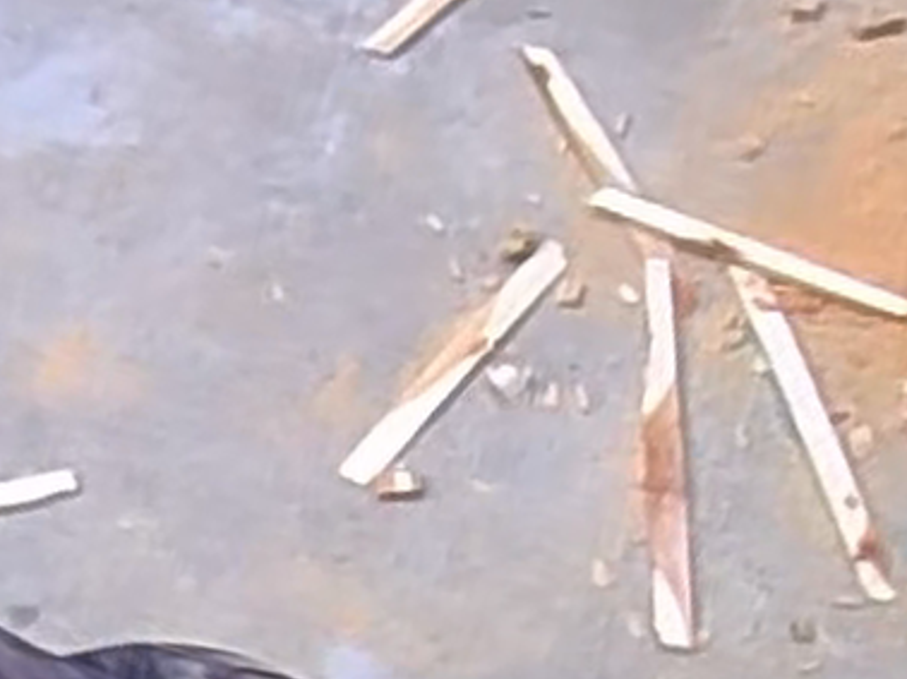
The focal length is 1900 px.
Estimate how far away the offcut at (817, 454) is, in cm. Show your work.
Opposite edges: (746, 270), (886, 601)
Real size ≈ 21.9 cm
Apparent size = √((886 − 746)² + (601 − 270)²) = 359 px
Distance from the camera = focal length × real size / apparent size = 1900 × 21.9 / 359 = 115.9 cm
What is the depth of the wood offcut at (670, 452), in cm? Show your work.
Opposite edges: (648, 253), (675, 649)
Real size ≈ 23.9 cm
Apparent size = √((675 − 648)² + (649 − 253)²) = 397 px
Distance from the camera = focal length × real size / apparent size = 1900 × 23.9 / 397 = 114.4 cm
